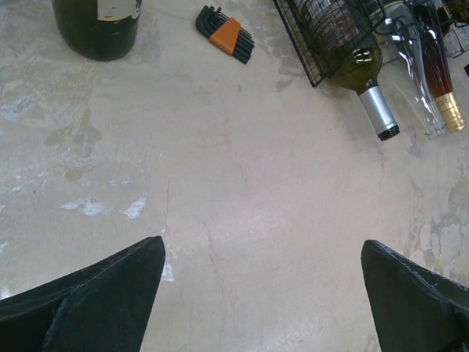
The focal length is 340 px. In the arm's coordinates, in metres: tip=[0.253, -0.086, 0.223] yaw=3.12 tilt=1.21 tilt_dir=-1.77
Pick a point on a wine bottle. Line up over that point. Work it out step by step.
Wine bottle: at (335, 31)
Going straight down, the gripper lands at: (175, 276)
Error right in the picture ≈ 0.154 m
Error up in the picture ≈ 0.302 m
Picture right, in the arm's axes = (cos(yaw), sin(yaw)) = (cos(3.12), sin(3.12)) = (-1.000, 0.022)
Picture up, in the arm's axes = (-sin(yaw), cos(yaw)) = (-0.022, -1.000)
Move = error right · picture right + error up · picture up = 0.154 · (-1.000, 0.022) + 0.302 · (-0.022, -1.000) = (-0.161, -0.299) m
Target = tip + move = (0.253, -0.086) + (-0.161, -0.299) = (0.092, -0.385) m
Length of the move = √((-0.161)² + (-0.299)²) = 0.340 m
Lined up to begin with (within 0.02 m)? 0.340 ≥ 0.02, so no
